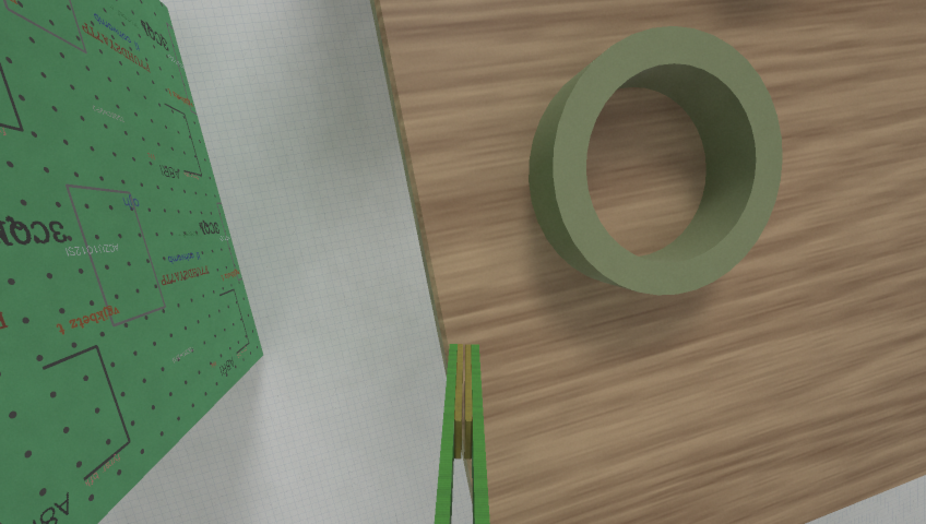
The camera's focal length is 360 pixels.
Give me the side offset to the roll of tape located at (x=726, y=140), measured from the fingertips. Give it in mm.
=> 114 millimetres to the right
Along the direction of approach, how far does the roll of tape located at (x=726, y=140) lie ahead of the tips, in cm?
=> 4.7 centimetres
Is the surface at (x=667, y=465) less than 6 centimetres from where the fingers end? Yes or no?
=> no
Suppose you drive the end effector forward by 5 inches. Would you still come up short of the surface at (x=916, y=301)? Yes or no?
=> no
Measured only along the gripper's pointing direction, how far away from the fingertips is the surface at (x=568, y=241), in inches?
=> 0.6 inches
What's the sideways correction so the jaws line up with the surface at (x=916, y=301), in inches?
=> 10.2 inches to the right
